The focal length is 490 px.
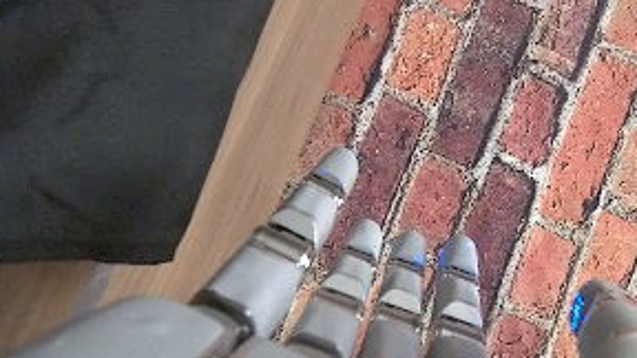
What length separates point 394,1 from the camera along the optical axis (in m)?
0.56

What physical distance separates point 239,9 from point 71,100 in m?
0.08

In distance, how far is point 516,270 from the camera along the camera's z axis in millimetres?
500

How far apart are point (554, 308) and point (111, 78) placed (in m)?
0.46

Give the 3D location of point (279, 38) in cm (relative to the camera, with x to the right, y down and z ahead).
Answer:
(-2.1, -8.5, 36.4)

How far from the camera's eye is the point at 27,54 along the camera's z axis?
17.1 cm

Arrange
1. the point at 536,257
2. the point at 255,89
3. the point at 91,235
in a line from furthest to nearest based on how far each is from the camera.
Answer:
the point at 536,257 > the point at 255,89 > the point at 91,235

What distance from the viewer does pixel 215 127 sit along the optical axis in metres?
0.24

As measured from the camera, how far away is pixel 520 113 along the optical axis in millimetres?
524

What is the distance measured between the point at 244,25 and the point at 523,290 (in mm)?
396

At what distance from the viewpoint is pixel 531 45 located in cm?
53.5

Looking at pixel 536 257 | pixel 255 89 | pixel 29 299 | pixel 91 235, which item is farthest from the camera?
pixel 536 257

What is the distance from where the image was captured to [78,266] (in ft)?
0.78

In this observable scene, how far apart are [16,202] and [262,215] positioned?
0.31 metres

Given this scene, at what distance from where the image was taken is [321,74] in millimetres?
493

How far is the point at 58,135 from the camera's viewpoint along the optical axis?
184 mm

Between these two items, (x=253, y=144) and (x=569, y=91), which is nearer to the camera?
(x=253, y=144)

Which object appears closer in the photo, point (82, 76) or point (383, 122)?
point (82, 76)

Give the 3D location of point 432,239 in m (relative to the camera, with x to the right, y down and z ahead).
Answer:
(0.124, 0.060, 0.516)

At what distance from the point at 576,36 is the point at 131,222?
0.51 meters

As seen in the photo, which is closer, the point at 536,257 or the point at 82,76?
the point at 82,76

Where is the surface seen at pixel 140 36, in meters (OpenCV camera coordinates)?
(-0.059, -0.045, 0.204)

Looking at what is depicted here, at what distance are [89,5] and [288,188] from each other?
1.163ft
